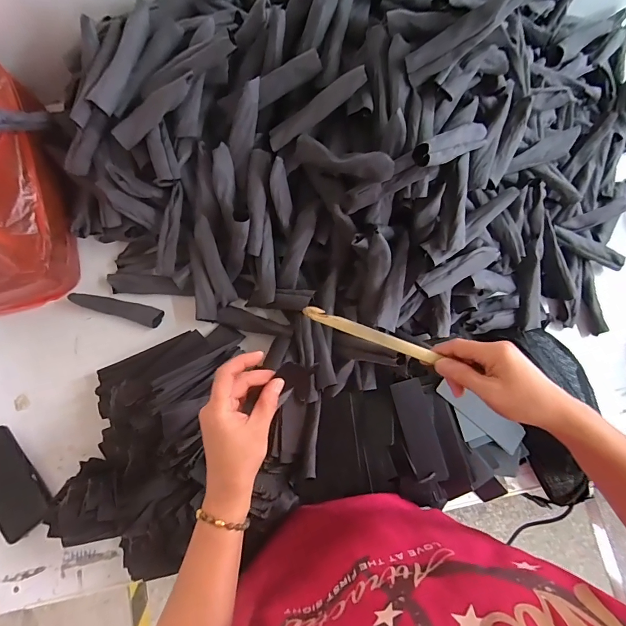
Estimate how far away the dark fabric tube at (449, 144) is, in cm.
45.4
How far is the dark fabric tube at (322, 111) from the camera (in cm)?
49.0
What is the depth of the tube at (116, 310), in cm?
63.7
